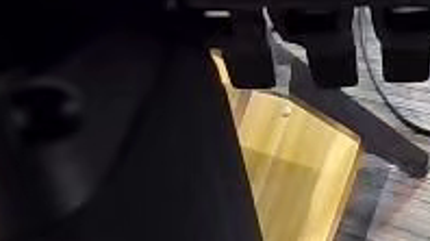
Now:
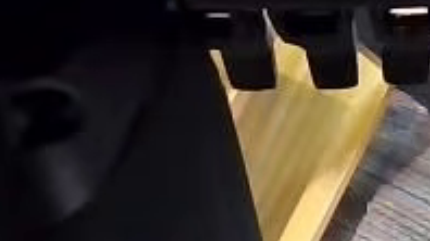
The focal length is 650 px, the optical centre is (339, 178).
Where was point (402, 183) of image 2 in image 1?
[384, 240]
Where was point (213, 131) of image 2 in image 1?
on the gripper
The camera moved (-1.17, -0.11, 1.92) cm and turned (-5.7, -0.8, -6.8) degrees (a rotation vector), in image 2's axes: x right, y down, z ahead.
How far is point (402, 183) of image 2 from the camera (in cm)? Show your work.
Match in image 1: (384, 240)
Lens distortion: small
With the camera's turn undone = (384, 240) rotated by (5.7, 0.8, 6.8) degrees = (389, 181)
Shift in x = 389 - 402 = -13 px
Pixels from centre = 389 - 339 = 50 px
Depth = (focal length * move right - pixels from centre * move ahead) / shift = (650 * (-1.17) - 50 * 1.92) / (-13) = (-760.5 - 96) / (-13) = -856.5 / (-13) = 65.9 cm
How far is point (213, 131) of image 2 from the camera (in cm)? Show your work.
Match in image 1: it moves with the camera, so can't triangulate
Estimated depth ~ 5.9 cm
